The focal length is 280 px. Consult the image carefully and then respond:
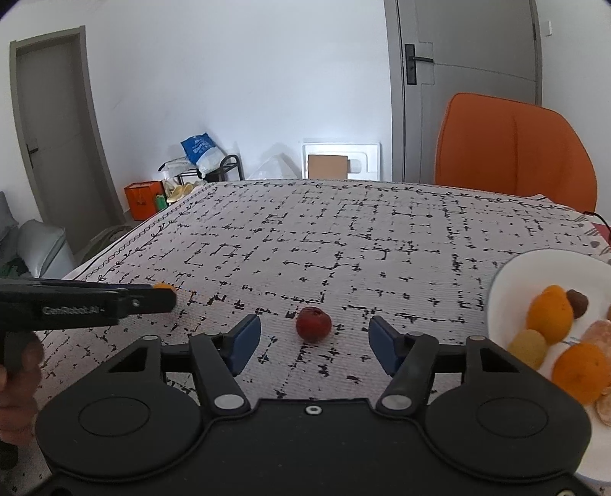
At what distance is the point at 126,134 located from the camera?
203.1 centimetres

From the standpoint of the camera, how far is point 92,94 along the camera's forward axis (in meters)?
1.73

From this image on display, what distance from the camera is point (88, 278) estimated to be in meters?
0.28

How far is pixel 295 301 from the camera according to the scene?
0.746 ft

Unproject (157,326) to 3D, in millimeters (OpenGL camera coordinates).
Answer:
(-136, -64, -214)

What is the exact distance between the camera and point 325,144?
5.358ft

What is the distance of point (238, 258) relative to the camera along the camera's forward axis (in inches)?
11.26

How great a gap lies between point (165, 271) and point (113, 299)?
15.4 cm

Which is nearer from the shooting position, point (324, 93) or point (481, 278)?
point (481, 278)

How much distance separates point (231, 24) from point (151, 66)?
801 mm

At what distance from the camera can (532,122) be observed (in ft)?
1.68

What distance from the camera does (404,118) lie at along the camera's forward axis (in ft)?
4.62

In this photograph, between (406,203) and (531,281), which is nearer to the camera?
(531,281)

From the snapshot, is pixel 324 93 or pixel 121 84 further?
pixel 121 84

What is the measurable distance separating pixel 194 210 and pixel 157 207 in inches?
80.30

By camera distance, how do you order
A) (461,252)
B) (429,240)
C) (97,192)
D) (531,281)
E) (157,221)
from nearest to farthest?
(531,281) < (461,252) < (429,240) < (157,221) < (97,192)

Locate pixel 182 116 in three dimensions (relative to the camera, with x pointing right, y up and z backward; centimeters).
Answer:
(-99.0, 101.5, -181.3)

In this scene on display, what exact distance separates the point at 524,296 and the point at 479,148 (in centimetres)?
50.9

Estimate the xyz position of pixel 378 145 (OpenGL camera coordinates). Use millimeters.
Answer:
(369, 614, -1539)

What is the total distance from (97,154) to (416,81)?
2646 mm

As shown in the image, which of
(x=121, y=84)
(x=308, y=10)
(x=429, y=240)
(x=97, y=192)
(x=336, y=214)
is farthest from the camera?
(x=97, y=192)

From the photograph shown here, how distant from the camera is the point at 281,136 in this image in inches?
67.41

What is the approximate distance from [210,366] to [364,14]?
173.5cm
